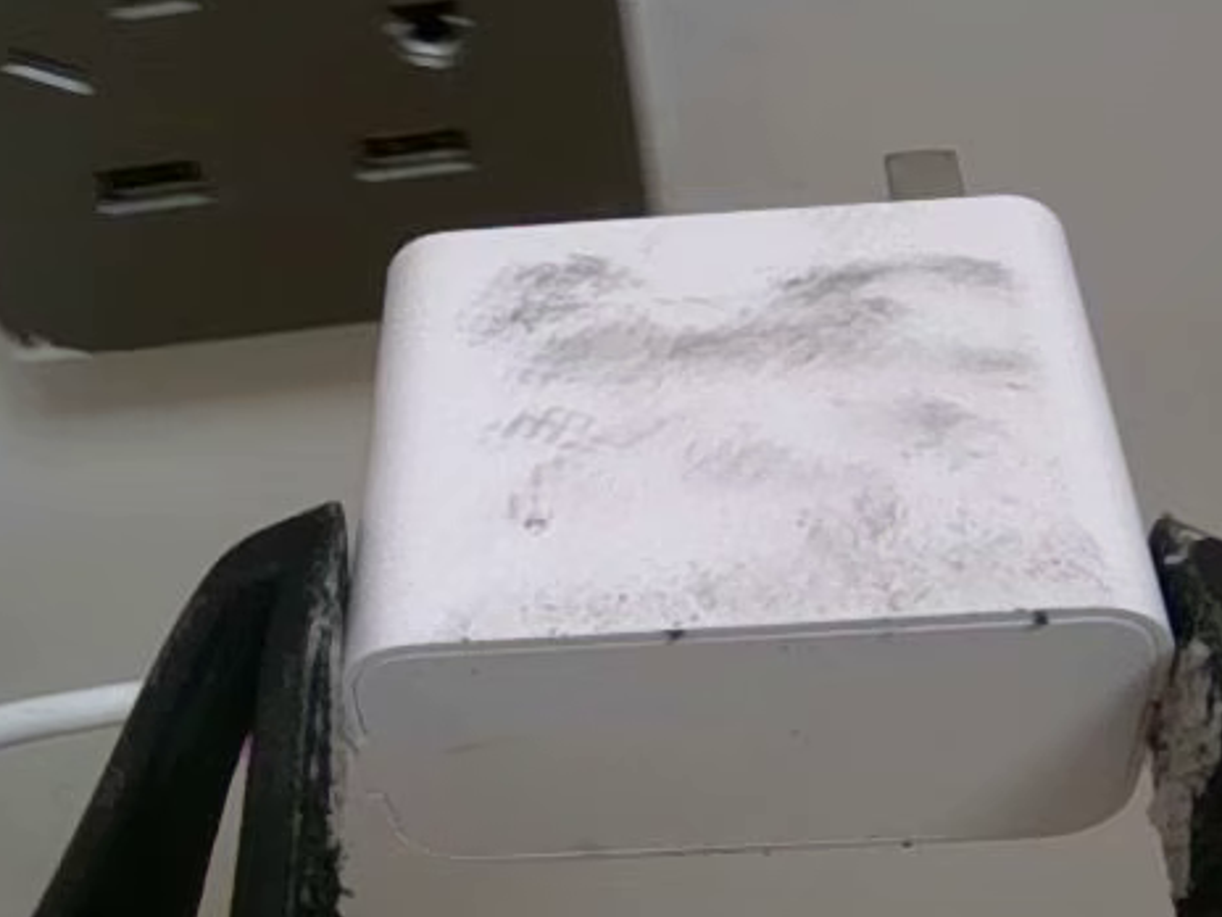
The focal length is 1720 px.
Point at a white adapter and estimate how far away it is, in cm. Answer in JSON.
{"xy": [757, 602], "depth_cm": 11.8}
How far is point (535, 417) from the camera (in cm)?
13.1
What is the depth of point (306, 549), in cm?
12.7
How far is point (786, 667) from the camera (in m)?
0.120
